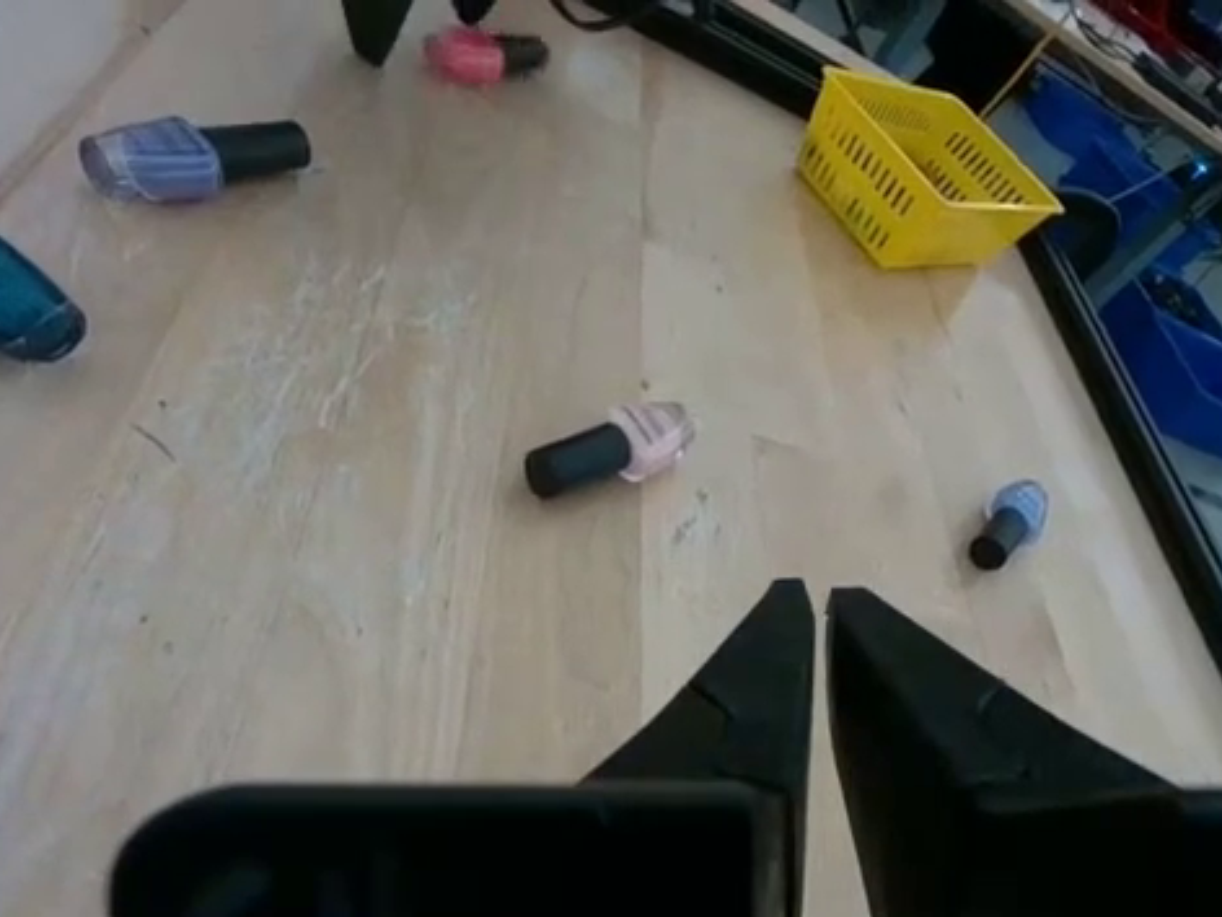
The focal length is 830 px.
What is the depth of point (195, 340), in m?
0.224
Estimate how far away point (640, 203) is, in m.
0.383
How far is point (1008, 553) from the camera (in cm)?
34.2
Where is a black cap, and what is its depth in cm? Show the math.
Position in the image: (265, 151)
Endpoints: (218, 155), (308, 147)
Apparent size = √((308 - 218)² + (155 - 147)²) = 90 px
Actual size ≈ 2.8 cm
Distance = focal length · actual size / apparent size = 830 · 2.8 / 90 = 25.8 cm
